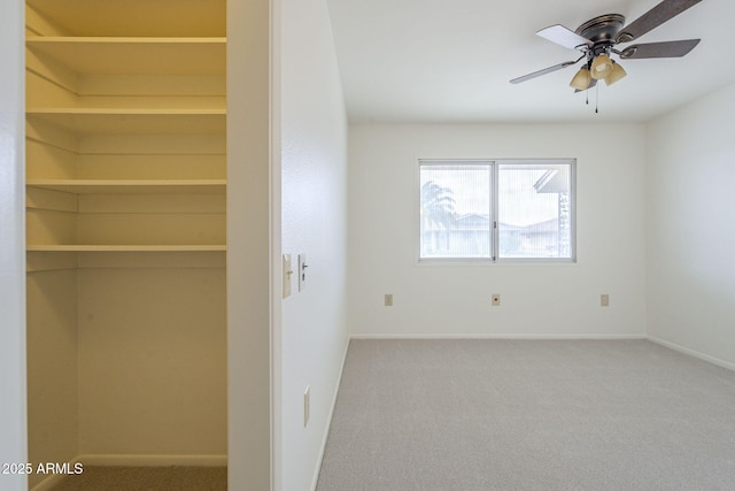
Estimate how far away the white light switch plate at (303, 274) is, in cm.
134.0
